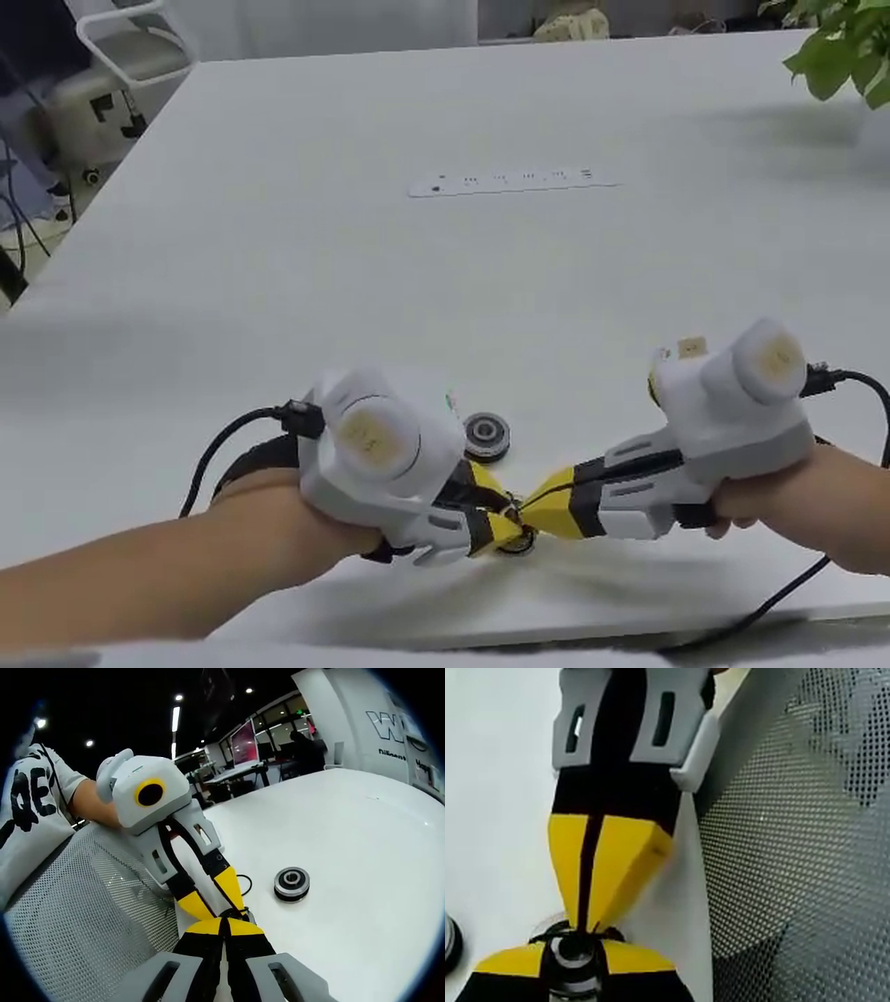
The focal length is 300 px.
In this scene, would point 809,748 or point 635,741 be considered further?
point 809,748

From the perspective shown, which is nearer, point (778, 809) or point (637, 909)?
point (637, 909)

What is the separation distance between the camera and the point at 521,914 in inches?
5.70

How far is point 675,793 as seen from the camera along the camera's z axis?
0.12 metres

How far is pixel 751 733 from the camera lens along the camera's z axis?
23.3cm

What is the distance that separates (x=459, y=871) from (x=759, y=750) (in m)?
0.23

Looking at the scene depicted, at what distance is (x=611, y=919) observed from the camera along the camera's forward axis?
0.11 metres

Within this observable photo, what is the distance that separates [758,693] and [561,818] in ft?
0.63

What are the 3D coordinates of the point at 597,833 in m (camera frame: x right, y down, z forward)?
(-0.028, -0.001, 0.117)

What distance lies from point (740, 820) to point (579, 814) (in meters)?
0.14

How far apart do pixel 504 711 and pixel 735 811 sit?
0.921 ft

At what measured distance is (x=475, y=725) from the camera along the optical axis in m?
0.27

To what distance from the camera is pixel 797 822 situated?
182 mm

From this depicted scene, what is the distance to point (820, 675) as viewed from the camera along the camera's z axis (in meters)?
0.17

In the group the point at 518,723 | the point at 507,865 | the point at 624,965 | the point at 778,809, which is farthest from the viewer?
the point at 518,723

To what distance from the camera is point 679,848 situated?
0.20m

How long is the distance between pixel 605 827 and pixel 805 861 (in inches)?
4.94

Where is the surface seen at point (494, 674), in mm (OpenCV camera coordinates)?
(-276, -270, 391)

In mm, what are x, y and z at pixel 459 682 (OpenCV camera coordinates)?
(-326, -250, 361)

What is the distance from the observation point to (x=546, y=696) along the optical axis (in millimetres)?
337

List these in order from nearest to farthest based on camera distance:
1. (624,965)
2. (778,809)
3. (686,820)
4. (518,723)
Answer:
1. (624,965)
2. (778,809)
3. (686,820)
4. (518,723)

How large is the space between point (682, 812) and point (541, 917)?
12.5 centimetres

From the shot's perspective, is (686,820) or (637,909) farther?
(686,820)
